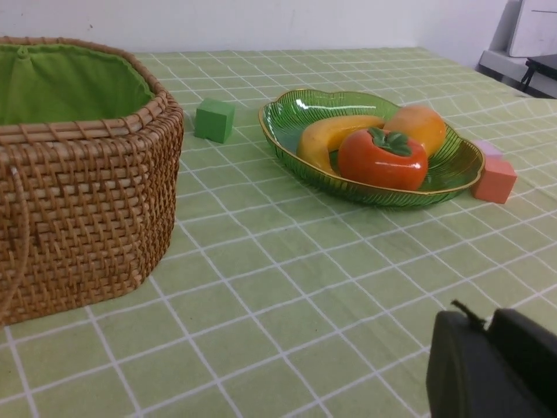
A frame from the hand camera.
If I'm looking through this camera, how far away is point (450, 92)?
I'd estimate 92.8 centimetres.
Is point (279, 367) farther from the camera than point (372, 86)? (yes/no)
no
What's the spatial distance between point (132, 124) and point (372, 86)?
My estimate is 64.1 centimetres.
